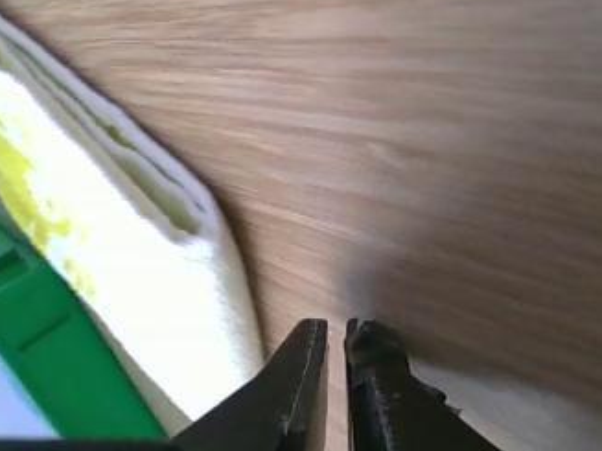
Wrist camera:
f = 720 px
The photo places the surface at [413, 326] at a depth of 13.1 centimetres.
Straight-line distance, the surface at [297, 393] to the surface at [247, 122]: 6.0 centimetres.
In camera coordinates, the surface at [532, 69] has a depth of 7.6 centimetres.
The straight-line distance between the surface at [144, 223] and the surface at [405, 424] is 10.8 centimetres.
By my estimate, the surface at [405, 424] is 8.6 centimetres from the camera.
